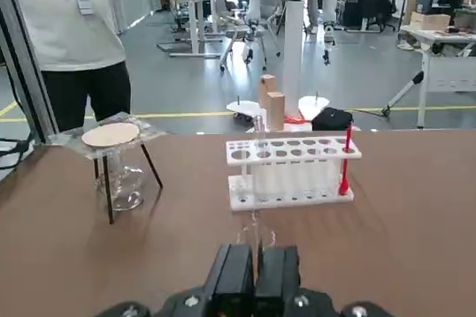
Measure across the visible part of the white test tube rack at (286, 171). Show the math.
Physical span ≈ 21.3 cm
Edges: (230, 176), (341, 168)
Span in pixels = √((341 − 230)² + (176 − 168)²) = 111 px
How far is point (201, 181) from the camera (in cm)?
65.3
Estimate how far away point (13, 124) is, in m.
2.593
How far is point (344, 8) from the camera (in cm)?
662.7
